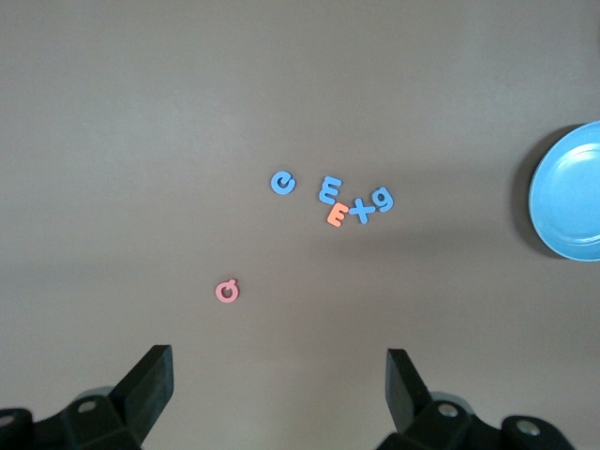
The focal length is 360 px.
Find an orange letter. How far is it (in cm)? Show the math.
Position in the image: (336, 216)
Edge pixels: (332, 224), (342, 204)
Apparent size = sqrt((342 - 332)^2 + (224 - 204)^2) = 22 px
Physical size ≈ 3.2 cm
Depth = focal length * physical size / apparent size = 360 * 3.2 / 22 = 52.4 cm
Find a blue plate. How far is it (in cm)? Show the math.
Position in the image: (565, 183)
Edge pixels: (564, 136), (564, 256)
Apparent size = 256 - 136 = 120 px
Physical size ≈ 17.1 cm
Depth = focal length * physical size / apparent size = 360 * 17.1 / 120 = 51.3 cm
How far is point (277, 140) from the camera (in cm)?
50.7
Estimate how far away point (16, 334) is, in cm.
56.0
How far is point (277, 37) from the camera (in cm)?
48.0
